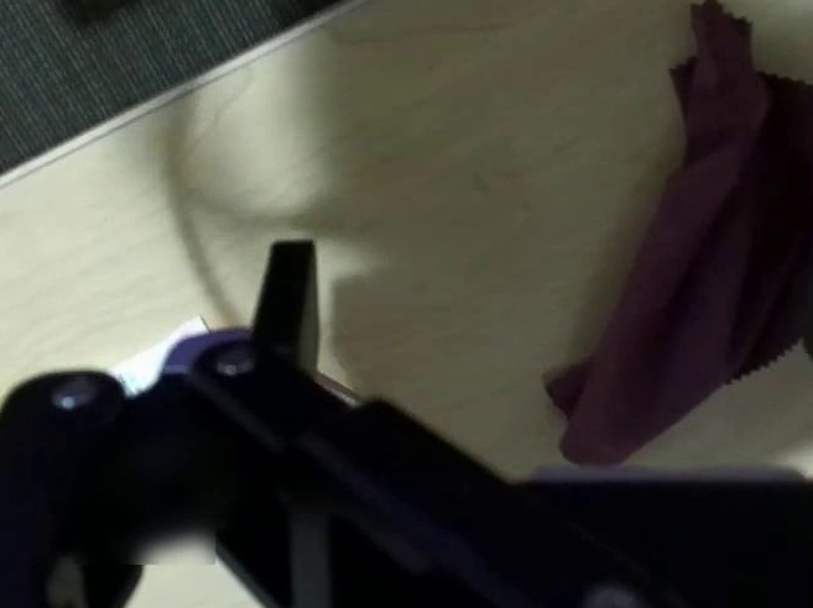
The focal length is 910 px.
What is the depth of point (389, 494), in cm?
8.5
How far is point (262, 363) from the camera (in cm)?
11.5
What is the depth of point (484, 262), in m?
0.32
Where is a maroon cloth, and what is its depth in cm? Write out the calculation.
Pixel: (791, 177)
Endpoints: (566, 430), (806, 84)
Size in the image = √((806 - 566)² + (430 - 84)²) = 421 px
Real size ≈ 14.6 cm
Distance = focal length × real size / size in the image = 910 × 14.6 / 421 = 31.6 cm
